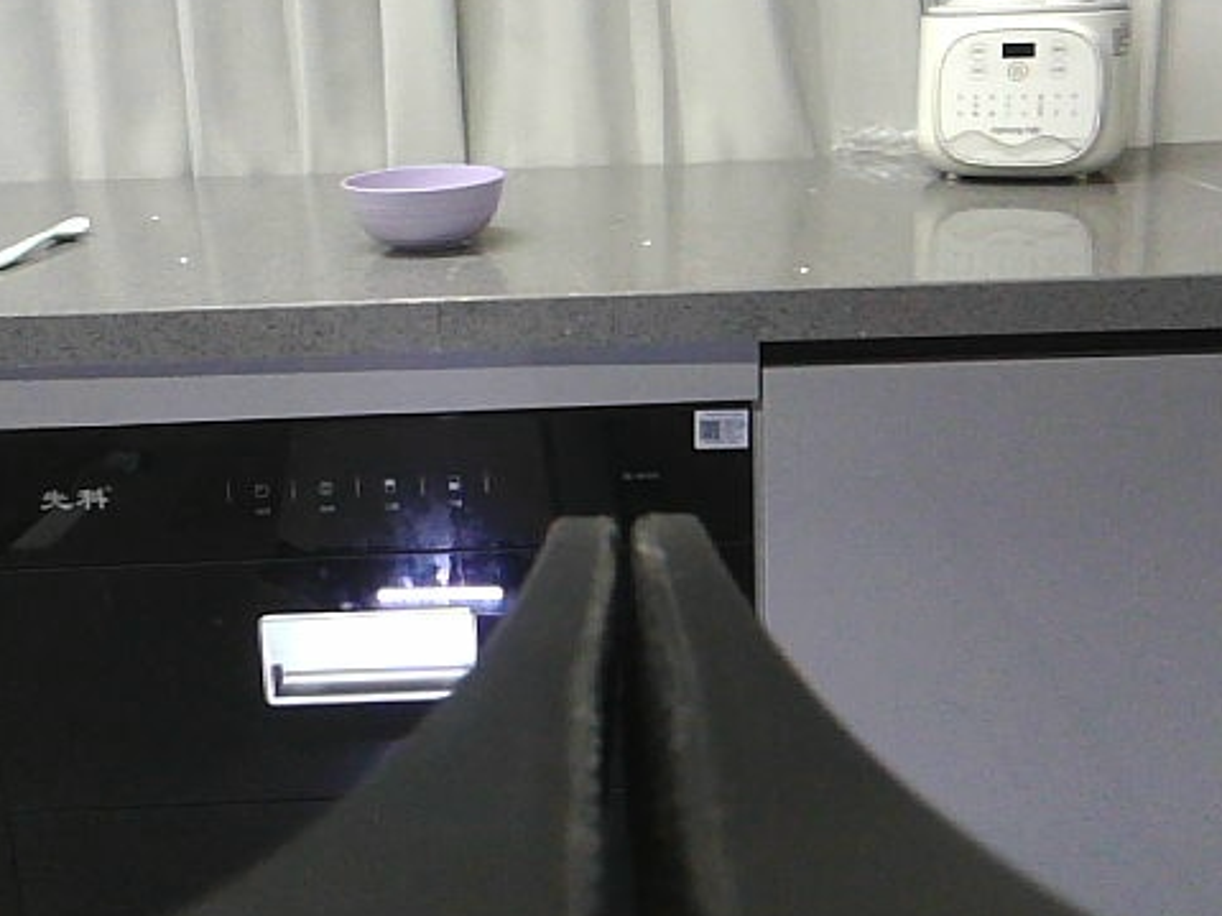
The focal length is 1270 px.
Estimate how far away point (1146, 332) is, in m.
0.906
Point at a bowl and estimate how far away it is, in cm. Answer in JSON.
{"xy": [417, 205], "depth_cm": 99.4}
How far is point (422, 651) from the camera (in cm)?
97.4
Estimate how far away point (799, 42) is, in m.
1.491
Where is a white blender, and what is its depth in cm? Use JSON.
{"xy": [1024, 34], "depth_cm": 120.9}
